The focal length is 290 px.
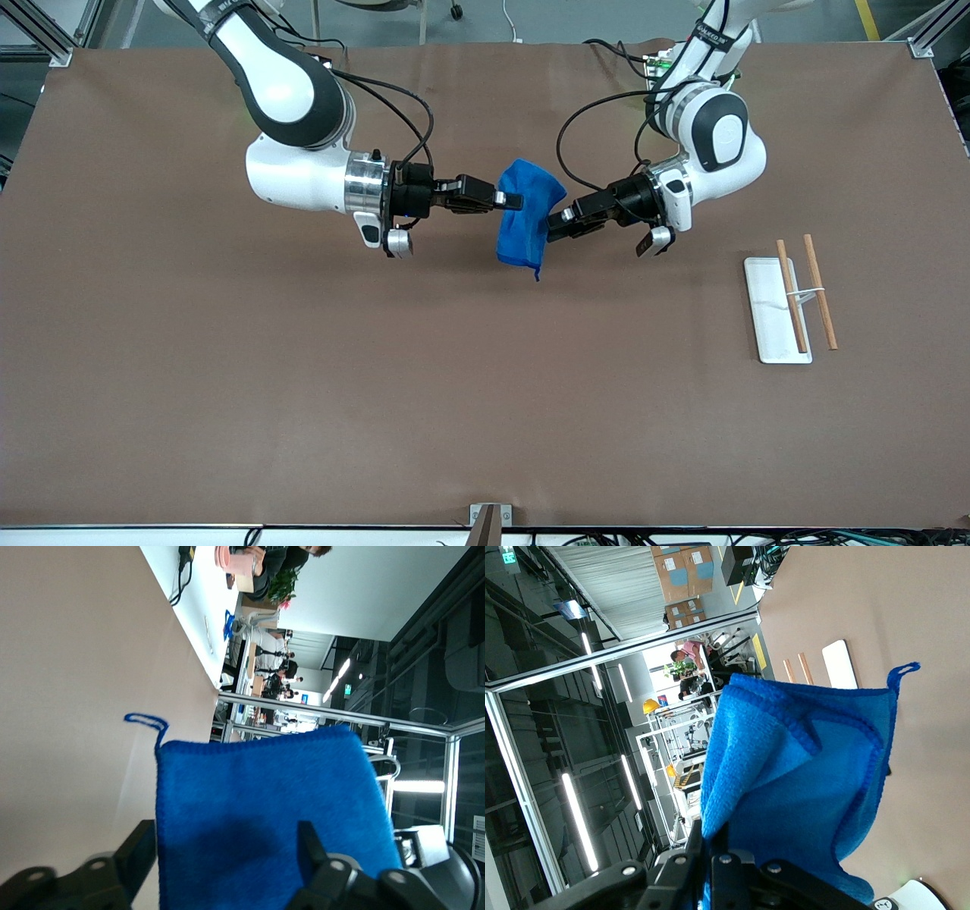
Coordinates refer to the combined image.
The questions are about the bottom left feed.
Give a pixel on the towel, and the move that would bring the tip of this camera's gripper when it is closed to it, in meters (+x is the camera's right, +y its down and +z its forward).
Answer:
(266,803), offset (0.023, -0.020, 0.009)

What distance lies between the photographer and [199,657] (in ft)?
3.566

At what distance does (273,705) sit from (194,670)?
45.1 cm

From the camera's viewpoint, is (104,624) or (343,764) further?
(104,624)

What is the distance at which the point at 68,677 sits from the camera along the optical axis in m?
0.460

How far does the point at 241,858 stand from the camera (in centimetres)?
16.2

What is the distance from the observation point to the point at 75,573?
440mm

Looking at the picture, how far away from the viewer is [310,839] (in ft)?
0.436

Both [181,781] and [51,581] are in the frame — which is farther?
[51,581]

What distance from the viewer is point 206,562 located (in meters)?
1.002

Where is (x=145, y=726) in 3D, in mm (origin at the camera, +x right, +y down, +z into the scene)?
(-254, -13, 748)

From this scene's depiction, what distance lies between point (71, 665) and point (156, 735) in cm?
38.5

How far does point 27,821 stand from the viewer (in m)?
0.427

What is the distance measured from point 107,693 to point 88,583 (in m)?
0.193

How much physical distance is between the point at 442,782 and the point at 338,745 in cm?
143.3

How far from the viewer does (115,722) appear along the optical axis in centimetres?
60.9

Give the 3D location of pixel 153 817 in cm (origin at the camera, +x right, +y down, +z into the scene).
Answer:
(-28.0, 26.2, 89.7)

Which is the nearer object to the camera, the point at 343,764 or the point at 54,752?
the point at 343,764
